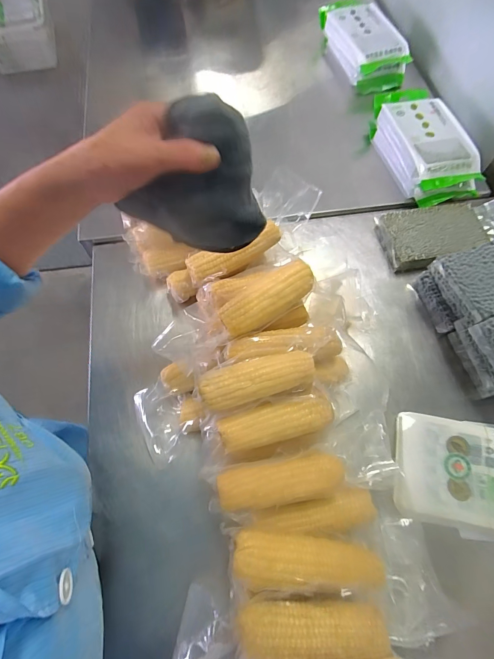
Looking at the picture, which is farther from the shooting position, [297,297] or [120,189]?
[297,297]

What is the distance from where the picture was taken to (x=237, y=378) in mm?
379

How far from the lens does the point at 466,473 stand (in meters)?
0.441

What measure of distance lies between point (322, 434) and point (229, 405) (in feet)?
0.434

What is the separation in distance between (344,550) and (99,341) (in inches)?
17.52

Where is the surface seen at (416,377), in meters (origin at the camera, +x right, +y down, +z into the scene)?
(0.269, 0.077, 0.523)

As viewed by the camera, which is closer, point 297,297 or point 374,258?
point 297,297

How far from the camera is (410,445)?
0.462 m

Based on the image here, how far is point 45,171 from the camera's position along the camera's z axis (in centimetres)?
27.8

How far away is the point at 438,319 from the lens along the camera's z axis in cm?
54.6

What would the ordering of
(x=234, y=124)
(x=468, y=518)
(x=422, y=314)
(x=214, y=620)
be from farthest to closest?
1. (x=422, y=314)
2. (x=468, y=518)
3. (x=214, y=620)
4. (x=234, y=124)

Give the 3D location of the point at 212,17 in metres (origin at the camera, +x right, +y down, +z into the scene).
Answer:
(-0.124, -1.113, 1.194)

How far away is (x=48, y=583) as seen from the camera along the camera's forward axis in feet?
0.647

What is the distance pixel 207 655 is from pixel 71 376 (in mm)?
1393

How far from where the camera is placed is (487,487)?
43.4 cm

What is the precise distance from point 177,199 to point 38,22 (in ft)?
8.807

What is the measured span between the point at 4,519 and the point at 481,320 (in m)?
0.561

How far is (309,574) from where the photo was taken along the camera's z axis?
33.0 cm

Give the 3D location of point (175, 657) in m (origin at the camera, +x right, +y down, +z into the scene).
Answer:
(-0.083, 0.379, 0.367)

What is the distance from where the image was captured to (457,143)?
62.0 cm

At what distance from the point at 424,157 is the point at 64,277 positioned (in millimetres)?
1440

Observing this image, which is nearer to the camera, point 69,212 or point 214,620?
point 69,212

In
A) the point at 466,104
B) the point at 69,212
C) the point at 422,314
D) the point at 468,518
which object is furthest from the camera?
the point at 466,104
